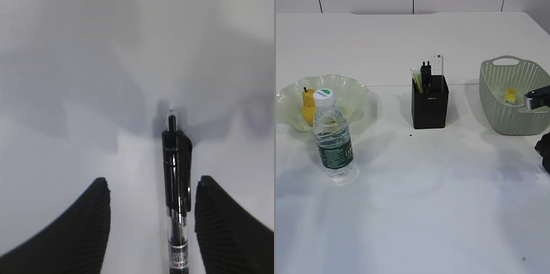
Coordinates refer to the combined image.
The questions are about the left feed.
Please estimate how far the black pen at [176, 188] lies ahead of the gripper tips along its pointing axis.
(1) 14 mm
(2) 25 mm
2
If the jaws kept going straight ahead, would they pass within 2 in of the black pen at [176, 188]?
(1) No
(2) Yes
2
